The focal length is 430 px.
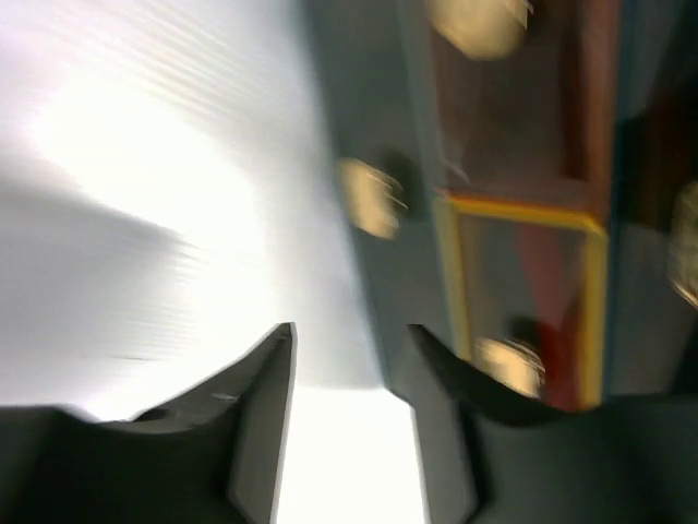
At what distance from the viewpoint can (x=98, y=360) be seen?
19.5cm

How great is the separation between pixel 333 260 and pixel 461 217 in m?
0.10

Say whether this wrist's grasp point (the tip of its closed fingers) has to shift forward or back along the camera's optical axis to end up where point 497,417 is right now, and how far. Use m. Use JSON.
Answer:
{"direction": "back", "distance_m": 0.081}

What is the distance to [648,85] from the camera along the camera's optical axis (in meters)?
0.13

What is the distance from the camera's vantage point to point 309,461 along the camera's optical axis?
296 millimetres

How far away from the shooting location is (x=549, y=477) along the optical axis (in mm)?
50

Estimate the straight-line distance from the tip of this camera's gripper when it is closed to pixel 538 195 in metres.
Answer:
0.09

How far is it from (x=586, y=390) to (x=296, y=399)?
16.9 cm

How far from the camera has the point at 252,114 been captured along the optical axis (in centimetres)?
22.0

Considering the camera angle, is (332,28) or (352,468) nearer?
(332,28)

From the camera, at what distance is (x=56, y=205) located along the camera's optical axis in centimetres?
17.3

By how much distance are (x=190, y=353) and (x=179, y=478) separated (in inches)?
7.20

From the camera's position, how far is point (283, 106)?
23.0 cm

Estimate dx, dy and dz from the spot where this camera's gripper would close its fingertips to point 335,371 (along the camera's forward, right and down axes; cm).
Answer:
(14.7, -1.1, 5.0)

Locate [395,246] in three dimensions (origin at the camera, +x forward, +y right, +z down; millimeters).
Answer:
(241, 23, -11)

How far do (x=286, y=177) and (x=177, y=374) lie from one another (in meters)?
0.12

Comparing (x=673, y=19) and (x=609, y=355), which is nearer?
(x=673, y=19)

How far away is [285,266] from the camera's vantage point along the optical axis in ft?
0.83

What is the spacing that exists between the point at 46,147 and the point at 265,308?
0.422ft

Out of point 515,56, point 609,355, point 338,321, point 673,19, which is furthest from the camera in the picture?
point 338,321

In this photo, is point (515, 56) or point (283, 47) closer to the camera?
point (515, 56)

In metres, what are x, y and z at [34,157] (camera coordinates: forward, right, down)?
(0.166, -0.125, -0.042)

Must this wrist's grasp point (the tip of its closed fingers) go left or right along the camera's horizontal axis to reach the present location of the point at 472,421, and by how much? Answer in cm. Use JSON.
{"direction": "right", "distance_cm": 2.1}

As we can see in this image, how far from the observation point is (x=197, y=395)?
0.09 meters

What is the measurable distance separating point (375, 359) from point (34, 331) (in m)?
0.21

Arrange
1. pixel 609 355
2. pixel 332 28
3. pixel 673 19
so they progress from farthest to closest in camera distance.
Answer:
pixel 332 28 > pixel 609 355 > pixel 673 19

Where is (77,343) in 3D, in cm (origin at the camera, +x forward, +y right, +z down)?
(18.8, -12.2, 3.5)
